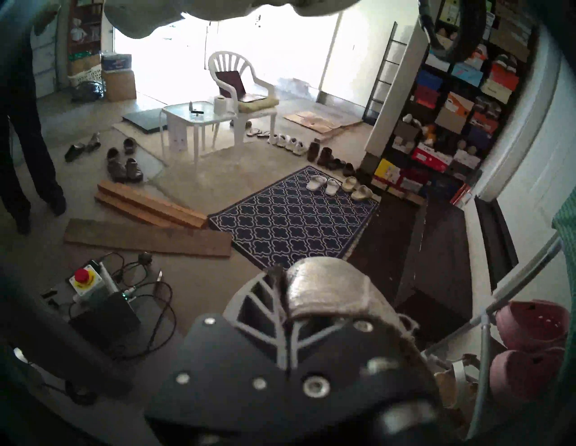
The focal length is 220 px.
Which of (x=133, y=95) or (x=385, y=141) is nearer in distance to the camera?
(x=385, y=141)

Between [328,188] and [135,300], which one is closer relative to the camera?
[135,300]

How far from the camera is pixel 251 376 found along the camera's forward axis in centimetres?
5.6

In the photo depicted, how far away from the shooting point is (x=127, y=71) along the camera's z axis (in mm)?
2326

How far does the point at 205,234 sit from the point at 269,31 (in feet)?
16.137

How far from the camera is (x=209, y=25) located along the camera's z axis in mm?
4282

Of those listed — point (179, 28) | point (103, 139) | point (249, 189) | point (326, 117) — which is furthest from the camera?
point (179, 28)

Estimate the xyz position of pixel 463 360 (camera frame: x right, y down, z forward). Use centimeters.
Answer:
(29.5, 23.5, 29.1)

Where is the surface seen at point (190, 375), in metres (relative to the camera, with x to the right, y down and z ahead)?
(-0.027, 0.044, 0.055)

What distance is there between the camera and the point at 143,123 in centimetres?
201.4

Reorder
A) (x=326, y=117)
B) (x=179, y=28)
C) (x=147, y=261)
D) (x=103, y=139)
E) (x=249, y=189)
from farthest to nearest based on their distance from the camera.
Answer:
(x=179, y=28) → (x=326, y=117) → (x=103, y=139) → (x=249, y=189) → (x=147, y=261)

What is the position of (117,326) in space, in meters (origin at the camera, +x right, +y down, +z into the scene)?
(-0.534, 0.346, 0.604)

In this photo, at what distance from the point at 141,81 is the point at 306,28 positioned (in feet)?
10.374

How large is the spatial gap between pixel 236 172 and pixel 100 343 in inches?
56.28

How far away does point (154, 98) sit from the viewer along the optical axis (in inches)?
108.30

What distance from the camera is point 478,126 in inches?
50.81

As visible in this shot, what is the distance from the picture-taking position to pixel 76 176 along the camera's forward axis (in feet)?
4.281

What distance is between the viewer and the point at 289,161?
82.63 inches

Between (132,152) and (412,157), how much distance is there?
2262mm

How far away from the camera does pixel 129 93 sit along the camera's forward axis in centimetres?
255.1

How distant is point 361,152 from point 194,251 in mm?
2395

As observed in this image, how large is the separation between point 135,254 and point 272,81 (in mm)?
4834

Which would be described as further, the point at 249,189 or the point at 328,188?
the point at 328,188
